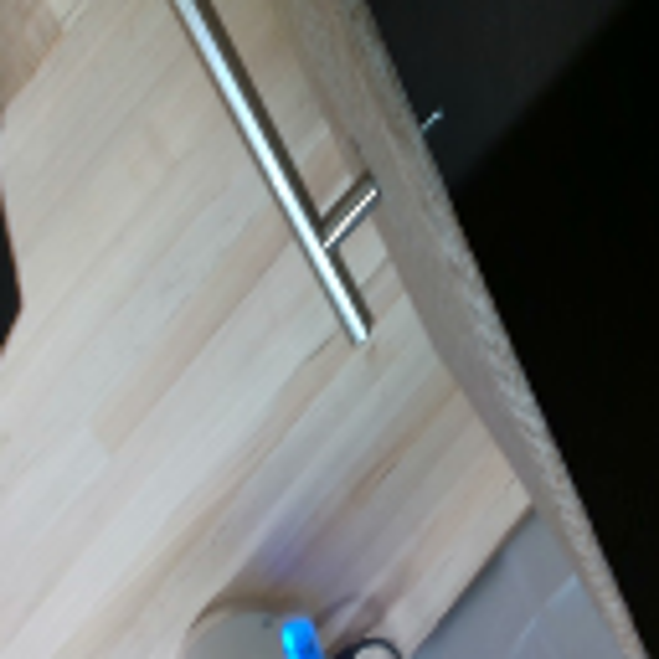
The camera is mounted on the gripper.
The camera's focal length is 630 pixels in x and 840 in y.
The estimated distance from the handle near (x=270, y=157) to the point at (x=414, y=532) is 19.9 inches.
The depth of the point at (x=414, y=532) minus the depth of the handle near (x=270, y=157) comes out to 17.6 inches.
The range from the camera to the point at (x=455, y=476) is 26.1 inches.
The photo places the point at (x=280, y=445) at a depth of 24.3 inches.
Judging by eye, the point at (x=187, y=476) is 24.0 inches from the camera.
Relative to the camera, the point at (x=126, y=460) sits at a depth of 23.4 inches.
